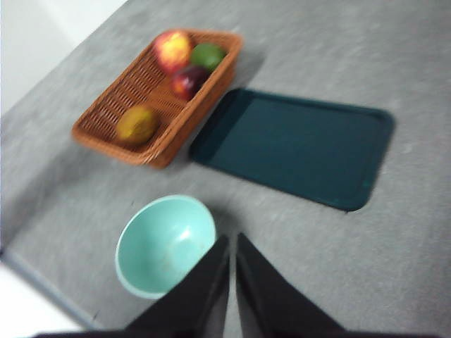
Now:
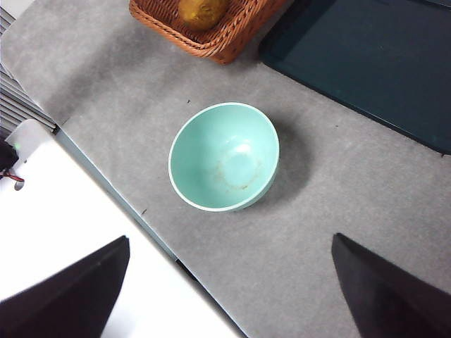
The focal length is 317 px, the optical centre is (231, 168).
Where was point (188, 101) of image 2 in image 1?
[131, 204]
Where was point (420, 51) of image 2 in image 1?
[311, 137]
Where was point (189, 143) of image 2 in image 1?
[135, 239]
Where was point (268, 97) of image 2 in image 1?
[202, 189]
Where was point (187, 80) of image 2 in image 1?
[129, 186]
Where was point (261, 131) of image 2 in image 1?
[198, 217]
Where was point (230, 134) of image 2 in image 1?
[172, 225]
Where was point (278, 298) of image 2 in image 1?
out of view
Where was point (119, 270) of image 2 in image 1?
on the gripper
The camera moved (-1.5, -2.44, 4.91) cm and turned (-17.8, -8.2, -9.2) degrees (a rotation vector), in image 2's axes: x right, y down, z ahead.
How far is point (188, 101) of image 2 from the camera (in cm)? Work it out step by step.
Match in image 1: (131, 204)
Lens distortion: small
With the camera's turn undone = (131, 204) rotated by (17.8, 8.2, 9.2) degrees = (181, 92)
Shift in y = 92 - 101 = -9 px, too small to triangulate
Depth: about 43.7 cm
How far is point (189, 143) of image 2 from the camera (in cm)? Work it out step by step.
Match in image 1: (135, 239)
Lens distortion: small
With the camera's turn undone = (135, 239) rotated by (17.8, 8.2, 9.2) degrees = (182, 127)
Shift in y = 127 - 143 = -16 px
Pixels from centre = 127 - 168 = -41 px
Depth = (focal length * move down - pixels from centre * move ahead) / shift = (317 * (-2.44) - (-41) * 4.91) / (-16) = (-773.48 - (-201.31)) / (-16) = -572.17 / (-16) = 35.8 cm
